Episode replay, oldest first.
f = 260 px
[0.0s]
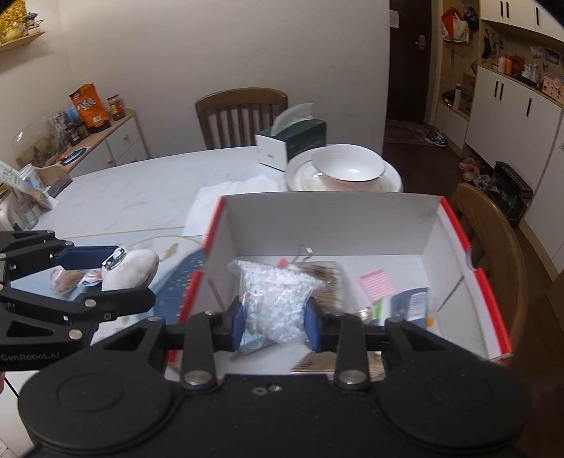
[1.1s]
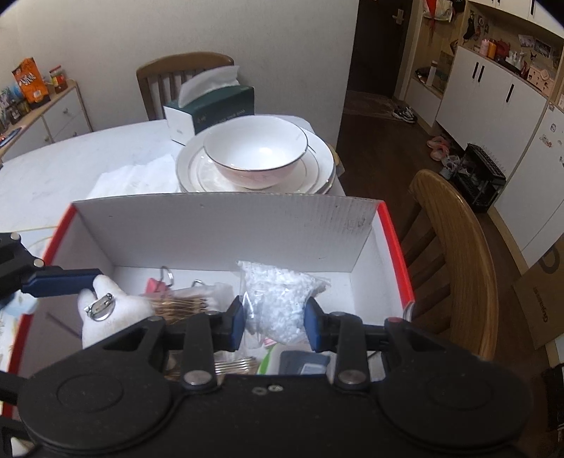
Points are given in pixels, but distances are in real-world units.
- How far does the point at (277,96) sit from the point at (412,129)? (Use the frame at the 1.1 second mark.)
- 166.2 centimetres
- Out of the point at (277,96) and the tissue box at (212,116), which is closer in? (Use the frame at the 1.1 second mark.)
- The tissue box at (212,116)
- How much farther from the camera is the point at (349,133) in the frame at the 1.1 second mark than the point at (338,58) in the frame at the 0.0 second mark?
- 94.2 centimetres
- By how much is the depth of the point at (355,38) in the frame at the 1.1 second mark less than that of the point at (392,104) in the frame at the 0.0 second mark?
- 50.2 centimetres
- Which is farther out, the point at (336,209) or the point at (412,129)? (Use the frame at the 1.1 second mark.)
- The point at (412,129)
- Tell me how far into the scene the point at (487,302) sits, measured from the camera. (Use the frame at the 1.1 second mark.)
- 21.9 centimetres
